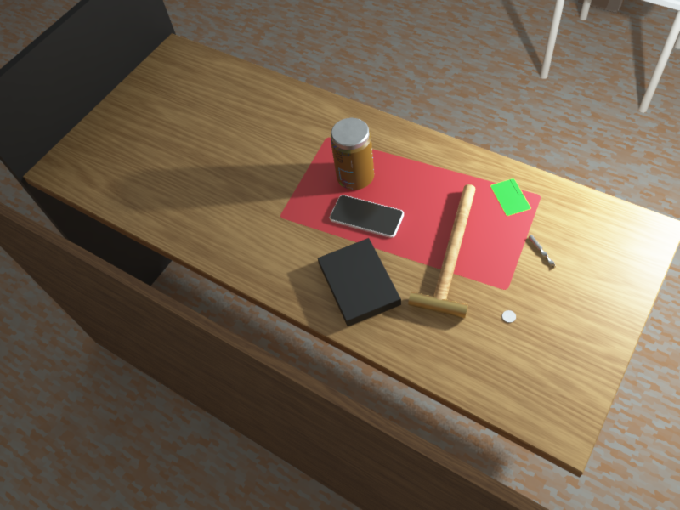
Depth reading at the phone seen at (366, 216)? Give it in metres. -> around 1.37 m
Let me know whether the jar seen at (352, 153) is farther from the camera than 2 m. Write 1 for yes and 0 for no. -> 0
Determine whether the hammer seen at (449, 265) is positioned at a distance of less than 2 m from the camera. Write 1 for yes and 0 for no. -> 1
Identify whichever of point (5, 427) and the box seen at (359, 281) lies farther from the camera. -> point (5, 427)
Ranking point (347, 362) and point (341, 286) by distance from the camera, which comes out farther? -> point (347, 362)
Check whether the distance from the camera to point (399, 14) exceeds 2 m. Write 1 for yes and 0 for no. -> 1
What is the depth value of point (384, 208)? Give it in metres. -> around 1.38 m
